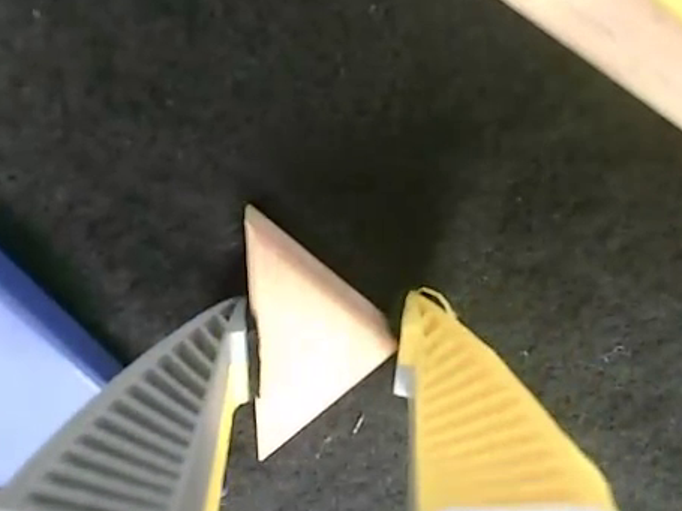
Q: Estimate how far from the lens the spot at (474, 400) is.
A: It's about 9.8 centimetres away.
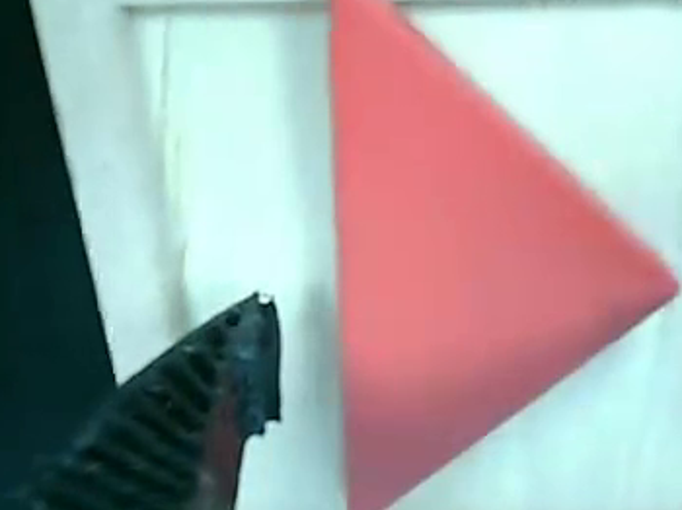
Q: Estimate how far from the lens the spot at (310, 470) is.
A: It's about 16.1 centimetres away.
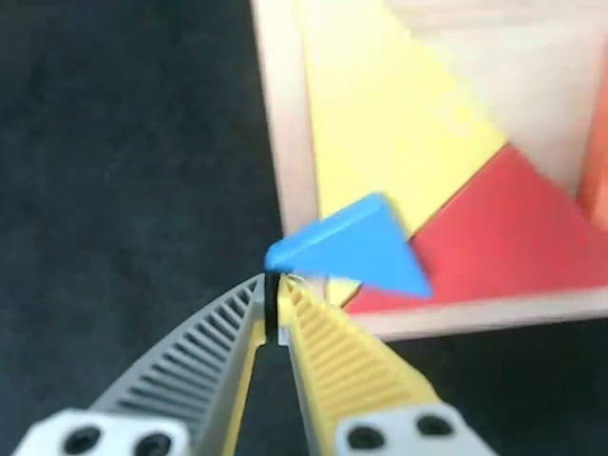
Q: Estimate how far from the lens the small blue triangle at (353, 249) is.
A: It's about 12.3 centimetres away.
